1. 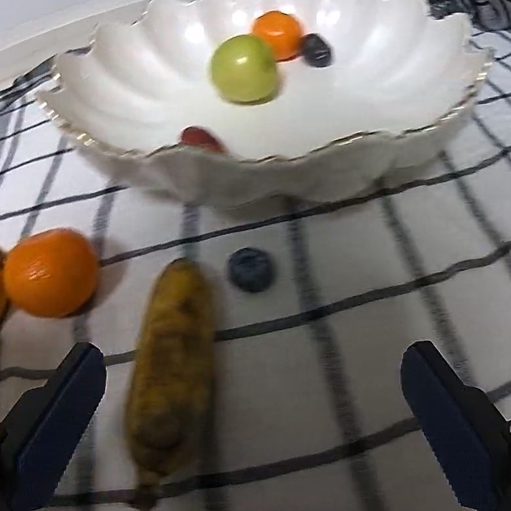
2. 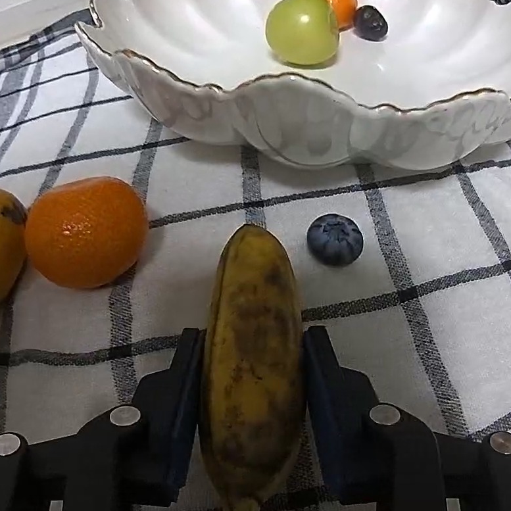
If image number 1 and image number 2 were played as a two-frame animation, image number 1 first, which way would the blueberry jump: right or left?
right
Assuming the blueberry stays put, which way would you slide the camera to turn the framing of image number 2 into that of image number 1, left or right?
right
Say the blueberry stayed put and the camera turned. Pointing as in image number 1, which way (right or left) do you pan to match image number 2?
left
